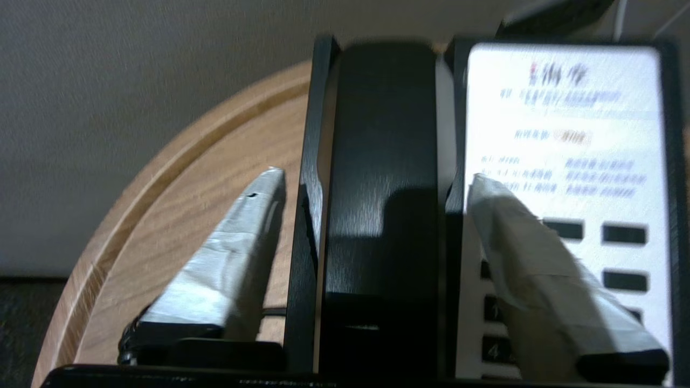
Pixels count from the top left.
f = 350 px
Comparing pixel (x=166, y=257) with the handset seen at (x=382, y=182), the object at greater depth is pixel (x=166, y=257).
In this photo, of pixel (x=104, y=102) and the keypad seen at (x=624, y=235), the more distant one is pixel (x=104, y=102).
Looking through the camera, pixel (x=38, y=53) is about two hundred thirty-one millimetres away.
